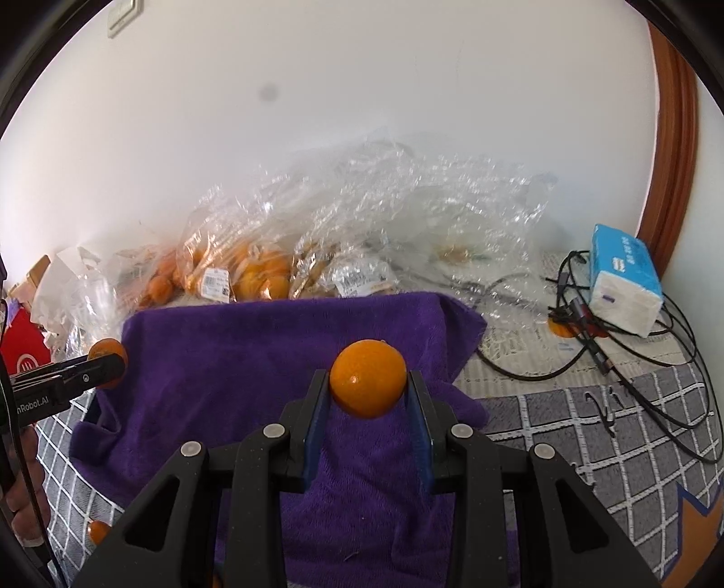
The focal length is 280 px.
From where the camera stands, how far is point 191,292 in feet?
1.045

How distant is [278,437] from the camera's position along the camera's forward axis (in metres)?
0.071

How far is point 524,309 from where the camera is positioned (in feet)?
0.782

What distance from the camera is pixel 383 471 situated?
154mm

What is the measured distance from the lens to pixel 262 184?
25.0 cm

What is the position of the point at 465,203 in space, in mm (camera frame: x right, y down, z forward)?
(92, -98, 237)

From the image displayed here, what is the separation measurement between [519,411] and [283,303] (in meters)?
0.212

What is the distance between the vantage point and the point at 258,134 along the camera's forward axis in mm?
278

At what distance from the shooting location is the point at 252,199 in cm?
24.9

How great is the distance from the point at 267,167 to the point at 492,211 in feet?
0.773

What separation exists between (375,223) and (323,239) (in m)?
0.058

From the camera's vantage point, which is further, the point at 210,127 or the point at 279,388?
the point at 210,127

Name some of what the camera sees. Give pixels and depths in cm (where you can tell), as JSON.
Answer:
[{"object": "loose small fruit", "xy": [98, 530]}, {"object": "purple towel", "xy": [235, 358], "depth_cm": 23.7}]

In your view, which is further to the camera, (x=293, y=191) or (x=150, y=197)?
(x=150, y=197)

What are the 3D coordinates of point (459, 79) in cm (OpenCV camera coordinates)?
(10.1, -25.2, 21.8)

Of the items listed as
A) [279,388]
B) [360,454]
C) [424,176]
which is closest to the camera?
[360,454]

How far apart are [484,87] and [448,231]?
0.603ft

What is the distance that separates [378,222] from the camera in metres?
0.273
